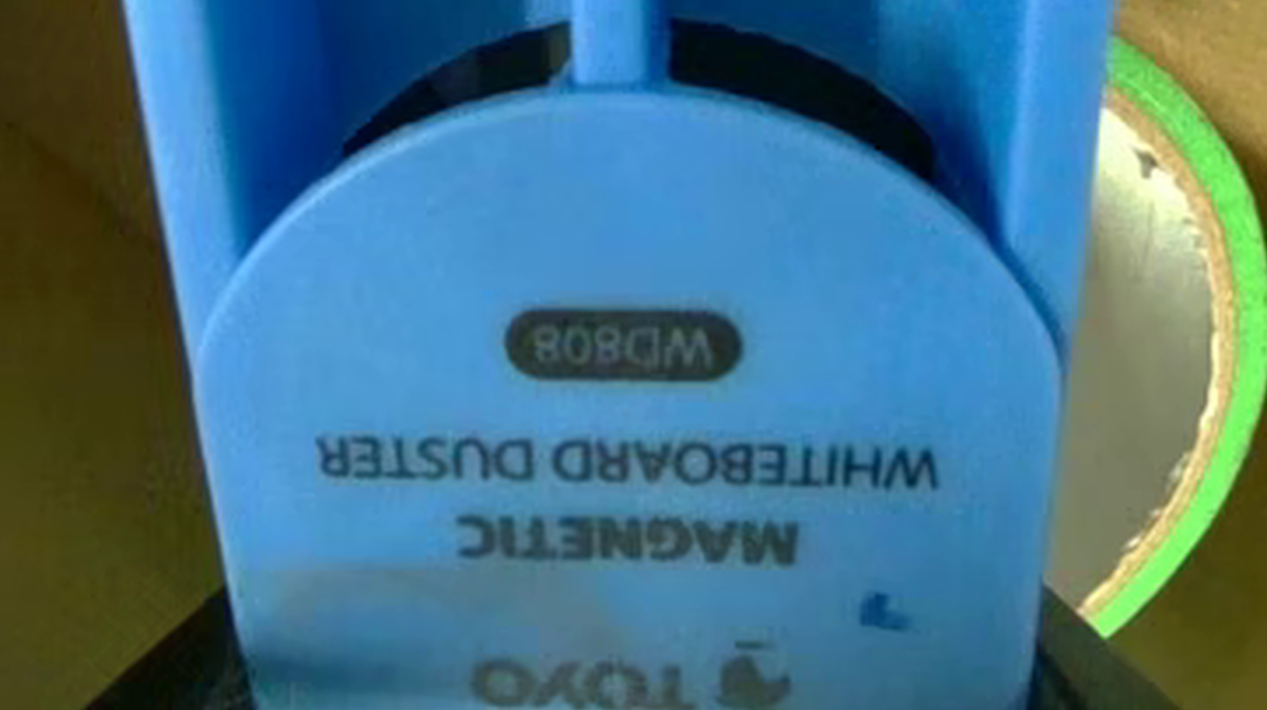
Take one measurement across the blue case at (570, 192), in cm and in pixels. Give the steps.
True size: about 5.2 cm
Endpoints: (162, 192), (1086, 192)
Size in pixels = 1086 - 162 = 924 px
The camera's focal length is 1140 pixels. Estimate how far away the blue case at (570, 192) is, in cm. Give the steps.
Depth = focal length * true size / size in pixels = 1140 * 5.2 / 924 = 6.4 cm
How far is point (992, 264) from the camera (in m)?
0.061
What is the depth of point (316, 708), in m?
0.071
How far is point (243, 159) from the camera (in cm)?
6.5
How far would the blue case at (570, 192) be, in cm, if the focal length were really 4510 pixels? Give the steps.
Depth = focal length * true size / size in pixels = 4510 * 5.2 / 924 = 25.4 cm
